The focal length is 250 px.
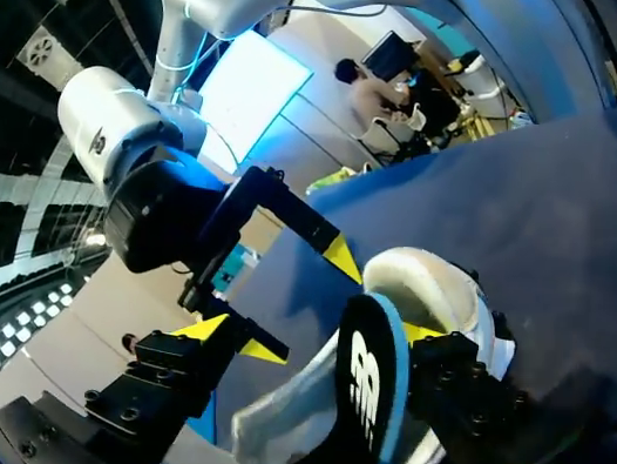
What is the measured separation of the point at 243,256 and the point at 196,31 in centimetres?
148.2

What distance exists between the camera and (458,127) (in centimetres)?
173.9

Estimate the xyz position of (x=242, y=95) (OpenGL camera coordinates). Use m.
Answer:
(-0.499, 1.019, -1.617)

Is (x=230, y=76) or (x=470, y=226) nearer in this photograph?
(x=470, y=226)

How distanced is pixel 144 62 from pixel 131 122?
5.256 meters

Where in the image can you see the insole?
(371, 388)

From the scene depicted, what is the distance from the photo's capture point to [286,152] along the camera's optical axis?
2.033 meters

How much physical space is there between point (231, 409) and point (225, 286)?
4.403 feet

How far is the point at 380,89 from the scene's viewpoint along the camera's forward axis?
5.347 feet

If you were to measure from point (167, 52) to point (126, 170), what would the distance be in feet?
1.276

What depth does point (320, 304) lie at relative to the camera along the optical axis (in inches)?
14.91

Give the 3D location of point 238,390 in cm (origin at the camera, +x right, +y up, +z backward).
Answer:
(-13.1, -30.0, -38.6)

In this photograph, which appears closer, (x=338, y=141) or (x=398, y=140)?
(x=398, y=140)

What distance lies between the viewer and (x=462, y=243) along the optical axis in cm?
21.6

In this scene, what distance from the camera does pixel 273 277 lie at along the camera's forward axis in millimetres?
675

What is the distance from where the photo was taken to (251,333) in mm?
182

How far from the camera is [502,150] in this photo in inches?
8.81

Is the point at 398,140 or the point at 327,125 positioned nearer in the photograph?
the point at 398,140

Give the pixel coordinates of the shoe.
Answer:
[432, 294]
